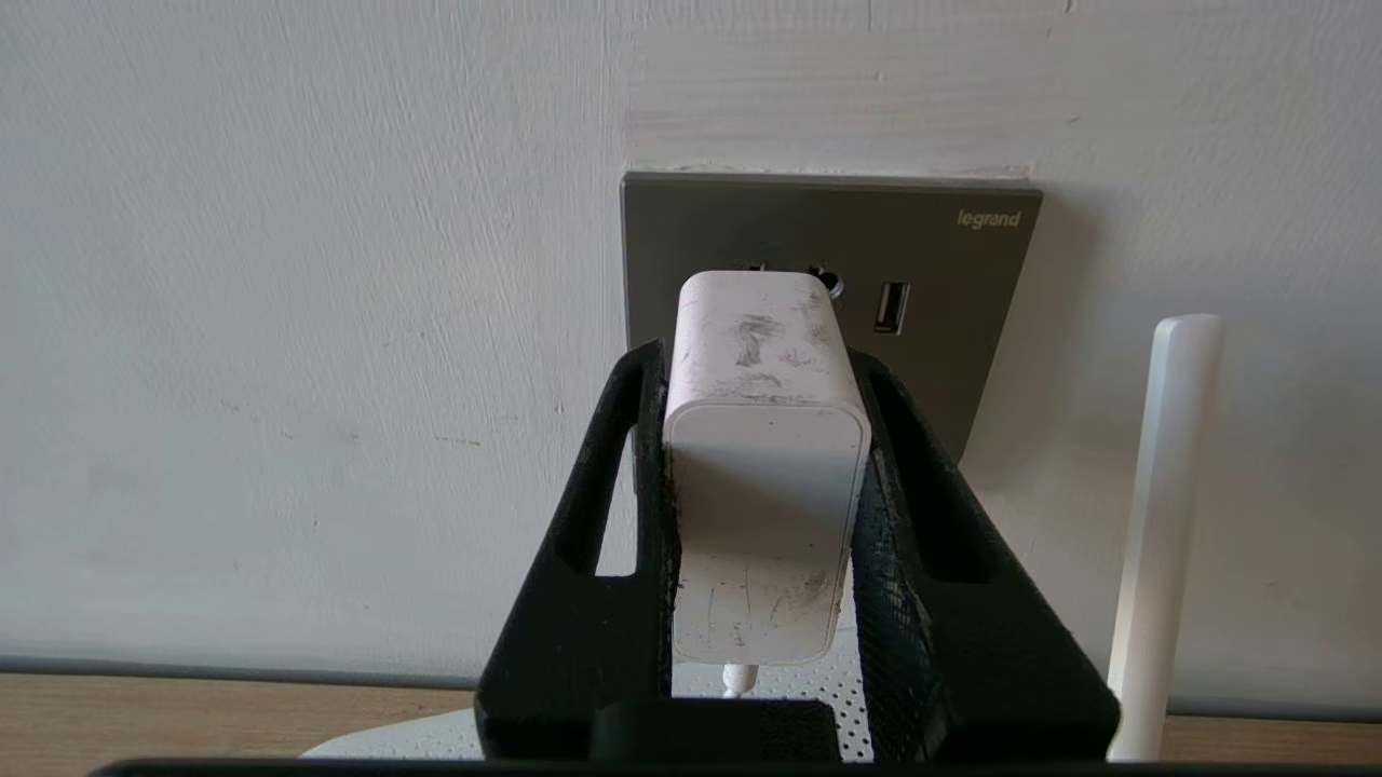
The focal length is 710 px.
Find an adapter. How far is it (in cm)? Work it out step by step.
Position in the image: (767, 454)
Opposite edges: (669, 469), (864, 469)
Size in pixels = 864 - 669 = 195 px
Actual size: about 2.7 cm
Depth = focal length * actual size / size in pixels = 710 * 2.7 / 195 = 9.8 cm
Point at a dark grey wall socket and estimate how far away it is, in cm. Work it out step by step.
Position in the image: (950, 280)
Opposite edges: (621, 206), (1004, 325)
Size in pixels = sqrt((1004 - 621)^2 + (325 - 206)^2) = 401 px
Actual size: about 9.1 cm
Depth = focal length * actual size / size in pixels = 710 * 9.1 / 401 = 16.1 cm
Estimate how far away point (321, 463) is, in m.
0.207
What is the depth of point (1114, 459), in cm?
19.1
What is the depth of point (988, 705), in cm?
6.3
